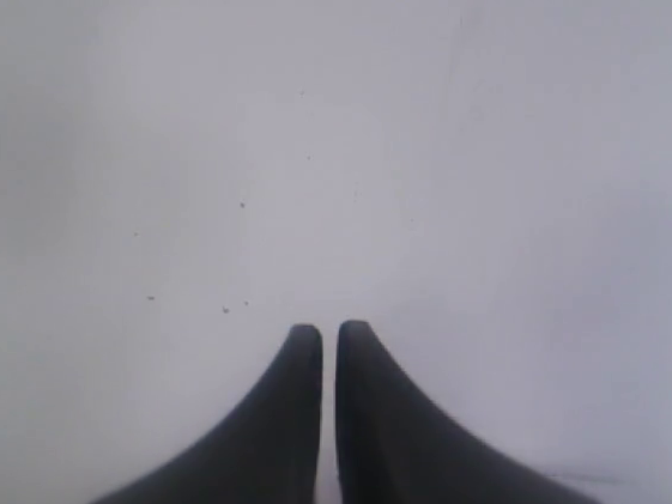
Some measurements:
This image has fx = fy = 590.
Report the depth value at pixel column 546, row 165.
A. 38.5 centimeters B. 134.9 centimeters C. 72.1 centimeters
C
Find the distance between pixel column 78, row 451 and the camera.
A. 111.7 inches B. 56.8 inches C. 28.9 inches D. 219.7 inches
C
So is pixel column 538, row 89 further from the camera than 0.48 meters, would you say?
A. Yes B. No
A
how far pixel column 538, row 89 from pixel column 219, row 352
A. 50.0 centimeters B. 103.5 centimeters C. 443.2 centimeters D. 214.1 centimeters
A
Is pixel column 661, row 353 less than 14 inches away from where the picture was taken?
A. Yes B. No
B
